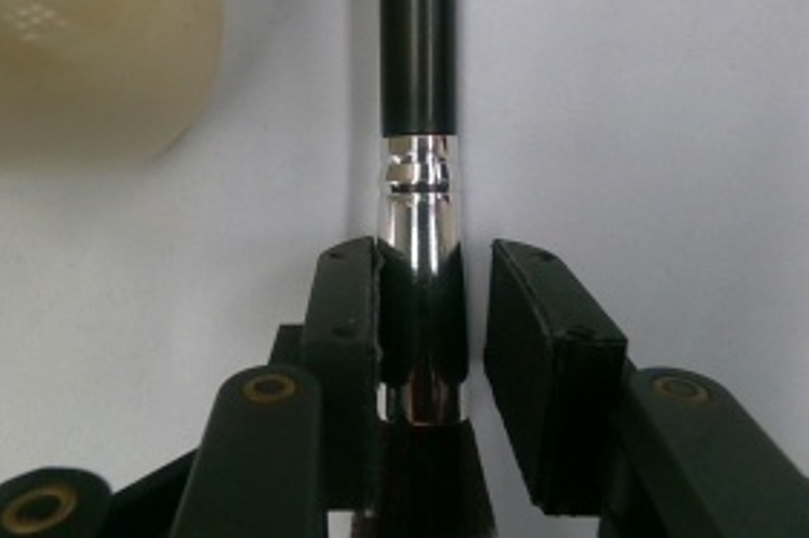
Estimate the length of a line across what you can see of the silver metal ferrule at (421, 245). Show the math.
Actual size ≈ 4.2 cm
Opposite edges: (420, 136), (425, 423)
Size in the image = sqrt((425 - 420)^2 + (423 - 136)^2) = 287 px
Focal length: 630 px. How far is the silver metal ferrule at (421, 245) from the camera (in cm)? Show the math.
Depth = focal length * actual size / size in the image = 630 * 4.2 / 287 = 9.2 cm
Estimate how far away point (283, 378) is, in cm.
7.0
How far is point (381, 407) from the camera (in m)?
0.094
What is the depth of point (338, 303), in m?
0.079
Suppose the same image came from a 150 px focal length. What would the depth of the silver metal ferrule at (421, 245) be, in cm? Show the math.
Depth = focal length * actual size / size in the image = 150 * 4.2 / 287 = 2.2 cm
